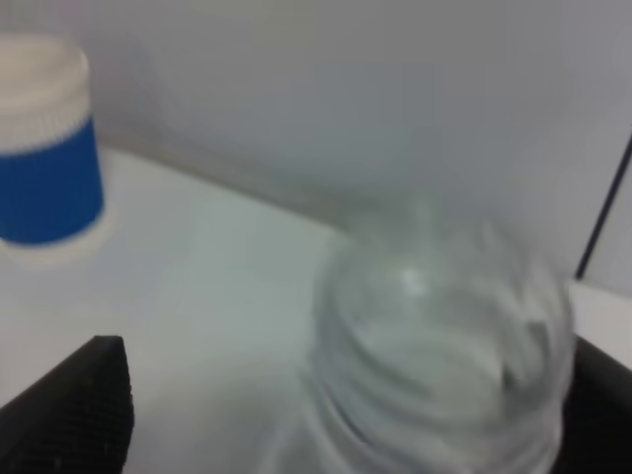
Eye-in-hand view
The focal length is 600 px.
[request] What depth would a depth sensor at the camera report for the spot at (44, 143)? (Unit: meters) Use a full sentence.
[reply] From the viewpoint of this photo, the spot at (44, 143) is 0.285 m away.
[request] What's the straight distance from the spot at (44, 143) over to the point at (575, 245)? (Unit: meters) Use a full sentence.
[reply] The spot at (44, 143) and the point at (575, 245) sit about 0.267 m from each other.
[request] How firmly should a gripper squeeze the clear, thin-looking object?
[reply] Gently, to avoid crushing it
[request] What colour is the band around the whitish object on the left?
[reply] Blue
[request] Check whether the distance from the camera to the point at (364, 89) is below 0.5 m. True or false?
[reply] True.
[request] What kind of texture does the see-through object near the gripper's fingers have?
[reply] Ridged
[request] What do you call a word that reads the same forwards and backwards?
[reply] A palindrome
